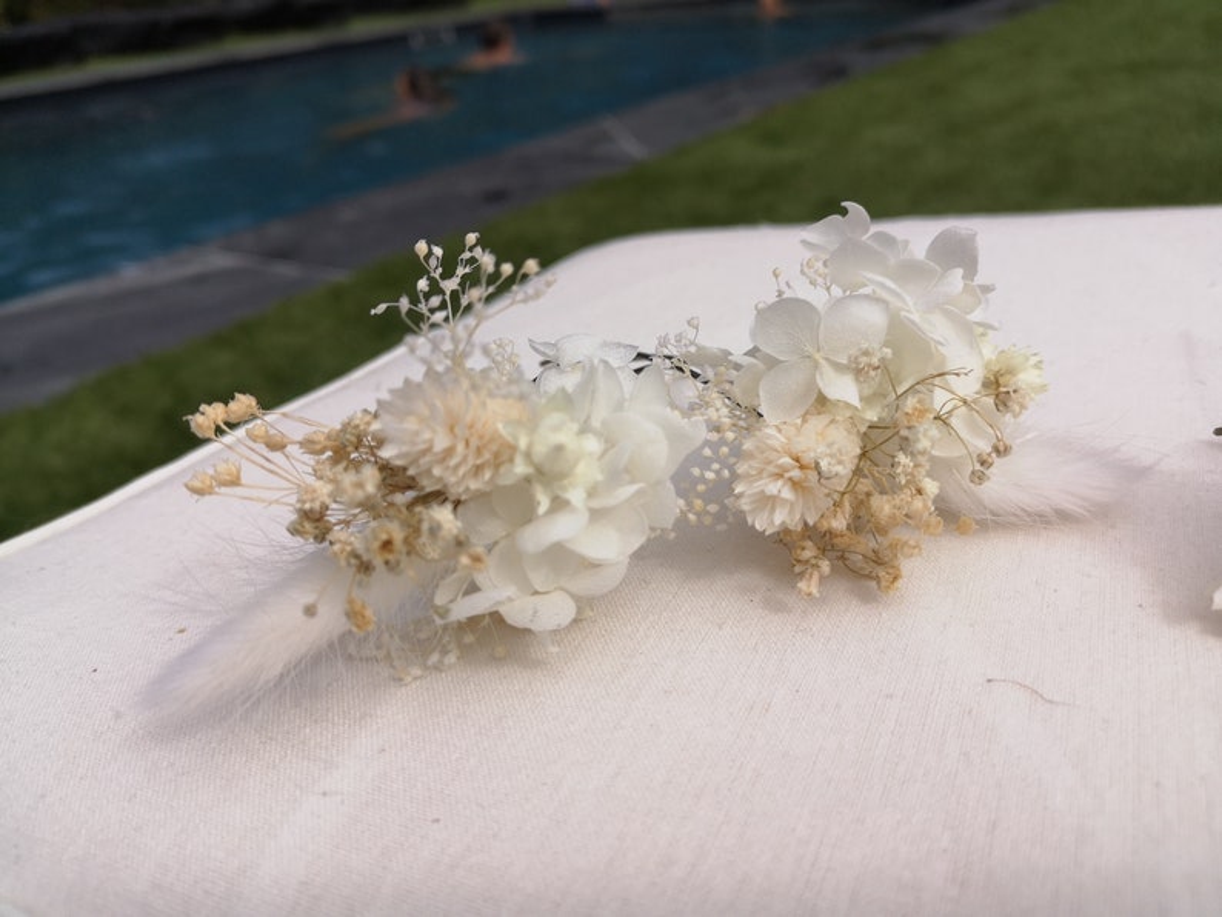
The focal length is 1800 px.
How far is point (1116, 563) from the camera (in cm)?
33.1
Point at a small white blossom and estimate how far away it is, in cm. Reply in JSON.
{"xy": [814, 351], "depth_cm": 32.6}
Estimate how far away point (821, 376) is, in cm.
32.4
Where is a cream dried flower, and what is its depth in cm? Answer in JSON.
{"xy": [448, 431], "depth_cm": 29.8}
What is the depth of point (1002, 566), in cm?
33.3
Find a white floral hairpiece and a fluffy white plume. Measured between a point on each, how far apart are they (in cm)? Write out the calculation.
White floral hairpiece: at (624, 443), depth ≈ 30.7 cm
Fluffy white plume: at (265, 637), depth ≈ 31.4 cm
Gap across the image ≈ 7.1 cm
Depth gap = 31.4 - 30.7 = 0.7 cm
Total distance = √(gap across the image² + depth gap²) = √(7.1² + 0.7²) = 7.1 cm
